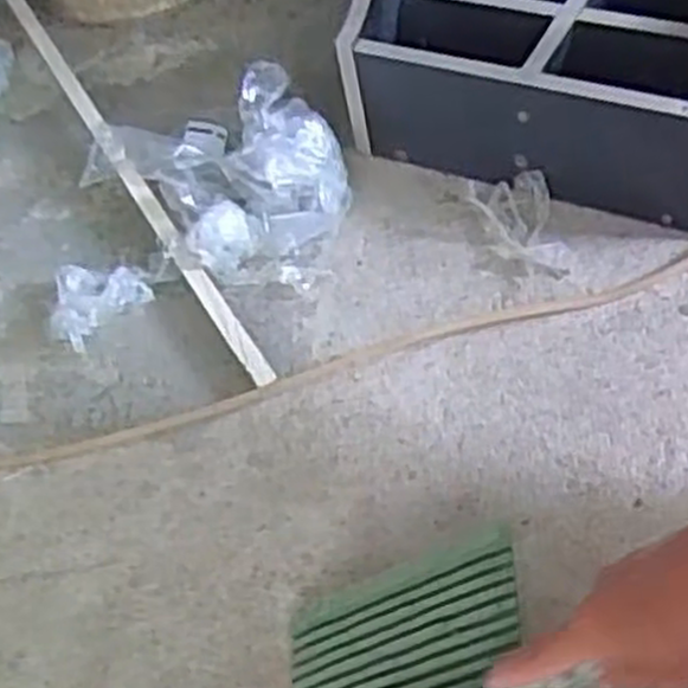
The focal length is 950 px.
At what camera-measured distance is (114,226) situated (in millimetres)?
922

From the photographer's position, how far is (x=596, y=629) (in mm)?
407

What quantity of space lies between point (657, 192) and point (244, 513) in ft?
1.379

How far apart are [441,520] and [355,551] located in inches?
2.55

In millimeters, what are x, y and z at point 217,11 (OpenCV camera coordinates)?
(-137, -356, 1108)

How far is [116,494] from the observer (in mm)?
726

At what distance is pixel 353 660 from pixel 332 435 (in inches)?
8.06

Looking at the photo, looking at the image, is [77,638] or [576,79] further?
[576,79]

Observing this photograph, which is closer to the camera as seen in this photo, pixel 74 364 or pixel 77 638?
pixel 77 638

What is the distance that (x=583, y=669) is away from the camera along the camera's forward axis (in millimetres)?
438

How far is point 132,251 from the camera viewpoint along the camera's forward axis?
879 millimetres

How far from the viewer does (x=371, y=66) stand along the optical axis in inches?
33.49

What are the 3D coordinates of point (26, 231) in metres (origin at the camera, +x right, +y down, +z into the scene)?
(-0.296, -0.100, 0.923)

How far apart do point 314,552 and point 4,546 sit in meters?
0.235

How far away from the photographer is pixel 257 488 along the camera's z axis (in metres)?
0.708

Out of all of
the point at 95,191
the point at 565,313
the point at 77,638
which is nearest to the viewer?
the point at 77,638

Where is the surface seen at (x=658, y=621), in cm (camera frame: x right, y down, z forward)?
(13.2, 11.6, 38.3)

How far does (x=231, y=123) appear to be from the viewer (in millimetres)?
961

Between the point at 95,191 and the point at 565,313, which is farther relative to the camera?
the point at 95,191

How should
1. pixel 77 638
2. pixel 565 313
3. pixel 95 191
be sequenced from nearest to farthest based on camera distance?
pixel 77 638 < pixel 565 313 < pixel 95 191

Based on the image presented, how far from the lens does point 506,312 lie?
0.768 m

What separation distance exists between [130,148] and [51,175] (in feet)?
0.357

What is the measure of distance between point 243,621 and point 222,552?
58mm
